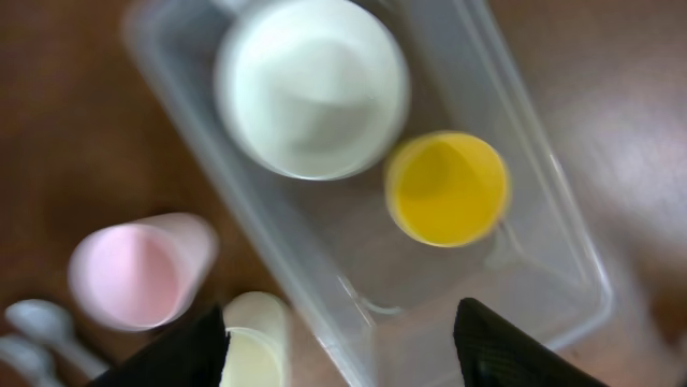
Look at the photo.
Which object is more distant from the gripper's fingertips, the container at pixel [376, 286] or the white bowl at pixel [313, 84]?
The container
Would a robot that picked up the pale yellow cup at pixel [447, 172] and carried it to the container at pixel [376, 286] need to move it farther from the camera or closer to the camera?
Farther
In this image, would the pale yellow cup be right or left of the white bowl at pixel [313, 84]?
Right
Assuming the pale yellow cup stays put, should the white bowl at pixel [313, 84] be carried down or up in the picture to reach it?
Down
